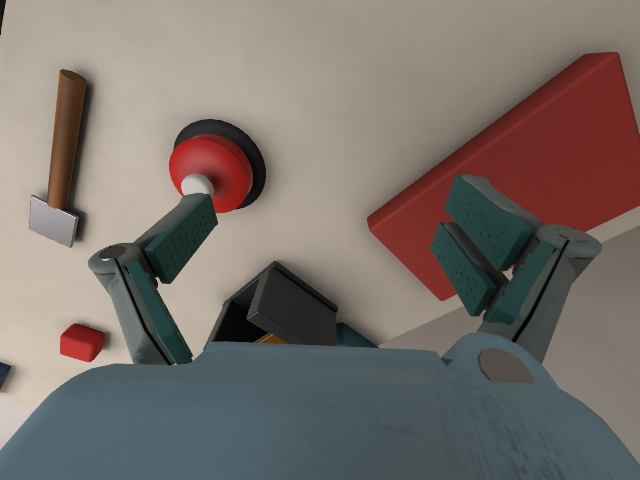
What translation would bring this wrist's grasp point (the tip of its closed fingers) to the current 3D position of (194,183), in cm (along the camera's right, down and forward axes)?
(-11.9, -3.7, 9.3)

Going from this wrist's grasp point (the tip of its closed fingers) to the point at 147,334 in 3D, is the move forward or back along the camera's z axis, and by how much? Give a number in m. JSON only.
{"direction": "back", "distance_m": 0.068}

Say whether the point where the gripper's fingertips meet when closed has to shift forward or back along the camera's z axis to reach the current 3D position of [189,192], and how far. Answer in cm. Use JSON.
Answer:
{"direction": "forward", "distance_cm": 9.8}

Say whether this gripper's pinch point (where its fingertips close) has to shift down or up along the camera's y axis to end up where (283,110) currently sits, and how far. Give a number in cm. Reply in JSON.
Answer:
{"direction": "up", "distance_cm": 11.6}

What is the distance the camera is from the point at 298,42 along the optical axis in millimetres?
214

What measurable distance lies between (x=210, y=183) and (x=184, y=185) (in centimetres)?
2.2

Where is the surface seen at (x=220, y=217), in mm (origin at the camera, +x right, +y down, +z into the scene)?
(-132, -30, 320)

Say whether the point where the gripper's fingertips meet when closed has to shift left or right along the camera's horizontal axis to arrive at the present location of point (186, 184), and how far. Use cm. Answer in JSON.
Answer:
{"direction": "left", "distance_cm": 12.7}

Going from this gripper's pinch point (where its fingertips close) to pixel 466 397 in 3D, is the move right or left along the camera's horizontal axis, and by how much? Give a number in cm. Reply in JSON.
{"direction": "right", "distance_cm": 1.7}

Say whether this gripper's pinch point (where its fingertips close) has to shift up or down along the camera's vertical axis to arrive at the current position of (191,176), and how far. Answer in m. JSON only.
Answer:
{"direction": "up", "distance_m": 0.043}

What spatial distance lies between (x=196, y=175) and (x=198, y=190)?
1.4 centimetres

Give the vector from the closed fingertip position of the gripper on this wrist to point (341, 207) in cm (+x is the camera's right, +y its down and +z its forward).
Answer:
(2.3, -2.6, 17.5)

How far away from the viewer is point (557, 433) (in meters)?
0.030

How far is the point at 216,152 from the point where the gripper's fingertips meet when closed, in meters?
0.160

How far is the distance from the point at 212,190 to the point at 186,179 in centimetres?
2.3

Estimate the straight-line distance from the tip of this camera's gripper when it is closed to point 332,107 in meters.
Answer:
0.162

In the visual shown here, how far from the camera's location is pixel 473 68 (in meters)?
0.219

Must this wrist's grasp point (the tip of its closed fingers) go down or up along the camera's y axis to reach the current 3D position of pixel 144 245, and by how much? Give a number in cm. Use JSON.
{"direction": "down", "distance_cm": 1.7}

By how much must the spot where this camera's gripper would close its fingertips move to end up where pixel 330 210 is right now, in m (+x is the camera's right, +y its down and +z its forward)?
(0.010, -0.022, 0.178)

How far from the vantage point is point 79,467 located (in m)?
0.027
